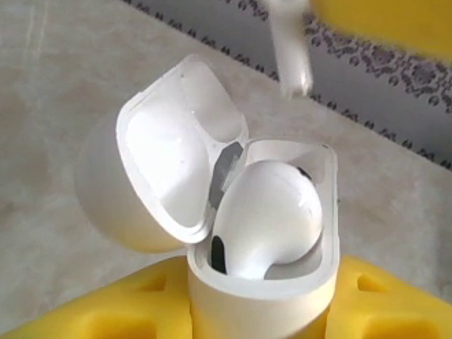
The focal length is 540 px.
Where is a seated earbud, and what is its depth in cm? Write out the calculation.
Location: (271, 213)
Edge pixels: (219, 241), (315, 190)
Size in pixels = sqrt((315 - 219)^2 + (241 - 190)^2) = 109 px
True size ≈ 1.5 cm
Depth = focal length * true size / size in pixels = 540 * 1.5 / 109 = 7.4 cm
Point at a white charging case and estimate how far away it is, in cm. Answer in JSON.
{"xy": [261, 316], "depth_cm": 6.8}
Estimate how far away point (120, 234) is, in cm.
7.2
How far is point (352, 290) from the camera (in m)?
0.077
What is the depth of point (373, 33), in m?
0.092
